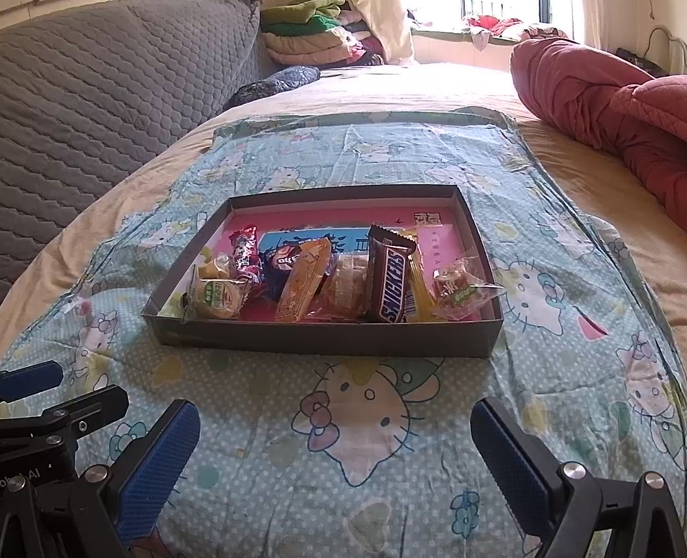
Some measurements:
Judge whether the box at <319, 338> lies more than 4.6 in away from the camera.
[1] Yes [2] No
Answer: [1] Yes
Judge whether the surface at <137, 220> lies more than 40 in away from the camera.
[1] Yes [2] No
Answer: [2] No
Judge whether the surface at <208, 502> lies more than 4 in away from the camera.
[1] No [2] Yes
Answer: [2] Yes
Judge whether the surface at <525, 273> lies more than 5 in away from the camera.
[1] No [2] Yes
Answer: [2] Yes
